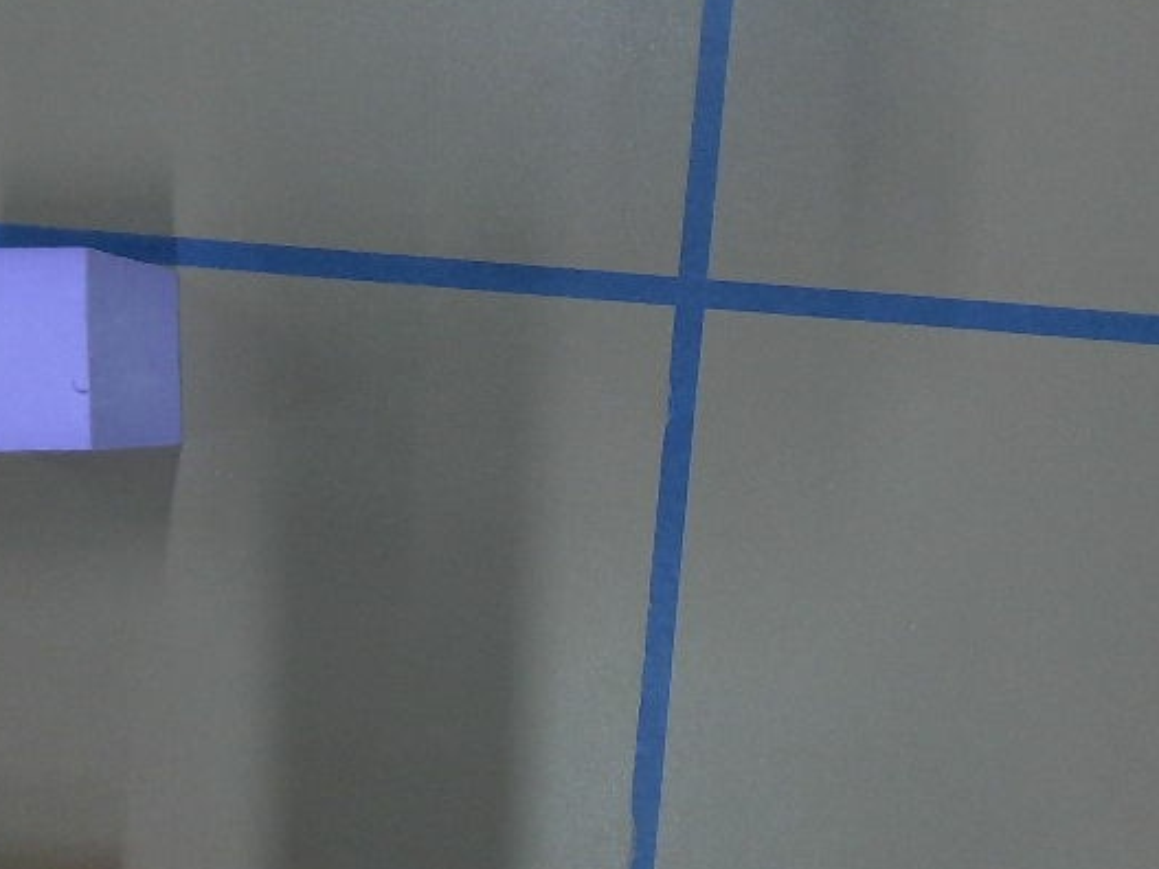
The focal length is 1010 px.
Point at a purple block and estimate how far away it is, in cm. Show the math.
Pixel: (36, 350)
Edges: (40, 249), (40, 450)
Size in pixels = 450 − 249 = 201 px
Actual size ≈ 6.0 cm
Depth = focal length × actual size / size in pixels = 1010 × 6.0 / 201 = 30.1 cm
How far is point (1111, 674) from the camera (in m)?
0.350
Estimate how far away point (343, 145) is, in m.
0.354
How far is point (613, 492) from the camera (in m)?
0.353
